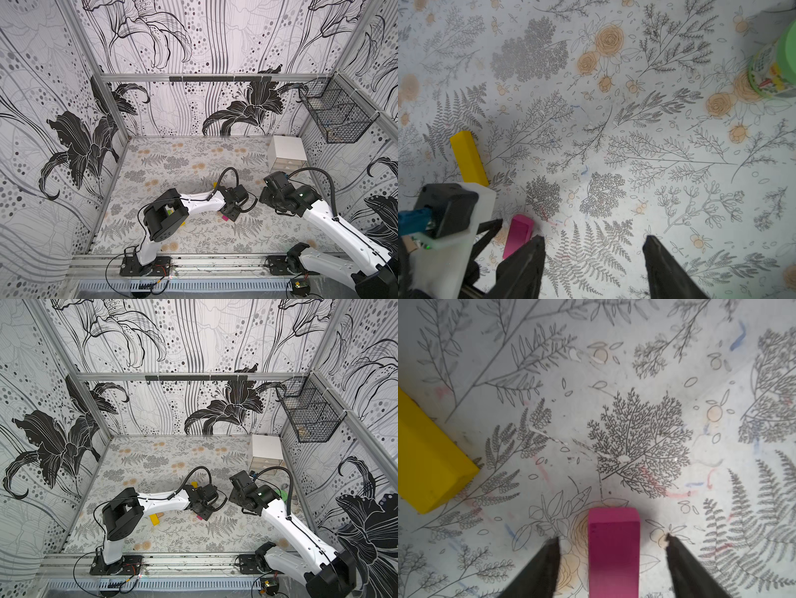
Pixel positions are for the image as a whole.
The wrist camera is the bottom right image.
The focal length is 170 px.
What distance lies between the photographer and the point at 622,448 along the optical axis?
0.317ft

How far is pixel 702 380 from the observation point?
8.8cm

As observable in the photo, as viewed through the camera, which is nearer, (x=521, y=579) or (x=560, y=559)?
(x=521, y=579)

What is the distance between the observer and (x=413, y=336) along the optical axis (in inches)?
3.55

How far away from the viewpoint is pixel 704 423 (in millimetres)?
92

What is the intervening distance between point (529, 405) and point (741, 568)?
0.559 ft

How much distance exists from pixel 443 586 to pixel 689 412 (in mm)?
185

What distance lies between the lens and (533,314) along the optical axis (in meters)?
0.086

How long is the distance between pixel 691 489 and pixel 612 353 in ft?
0.286

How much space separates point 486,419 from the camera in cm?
9.6

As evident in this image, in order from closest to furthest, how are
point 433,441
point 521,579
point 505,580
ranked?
1. point 521,579
2. point 433,441
3. point 505,580

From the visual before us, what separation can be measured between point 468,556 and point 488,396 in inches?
3.70

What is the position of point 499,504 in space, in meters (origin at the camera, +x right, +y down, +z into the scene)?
(-0.057, 0.031, 0.105)

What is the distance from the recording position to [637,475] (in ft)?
0.325

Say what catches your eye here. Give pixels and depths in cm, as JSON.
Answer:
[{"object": "pink block", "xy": [614, 553], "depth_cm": 8.6}, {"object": "yellow block", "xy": [411, 444], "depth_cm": 8.3}, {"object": "table", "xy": [731, 376], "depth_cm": 8.7}]

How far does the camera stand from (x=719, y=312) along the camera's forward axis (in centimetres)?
8.2

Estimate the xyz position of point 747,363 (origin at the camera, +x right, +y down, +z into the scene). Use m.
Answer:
(0.083, -0.044, 0.086)

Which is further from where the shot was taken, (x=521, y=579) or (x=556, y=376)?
(x=556, y=376)
